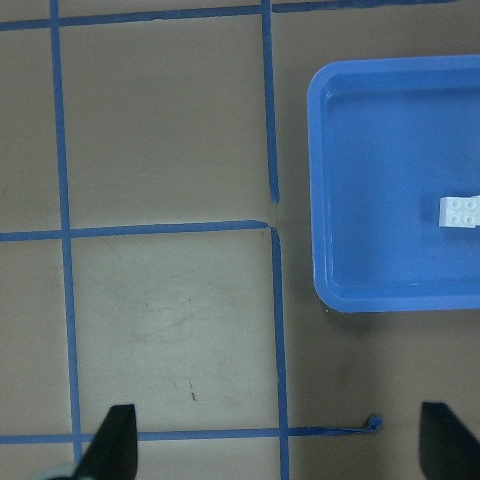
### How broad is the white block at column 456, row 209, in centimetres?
3.6 cm

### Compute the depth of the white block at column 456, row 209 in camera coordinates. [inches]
19.6 in

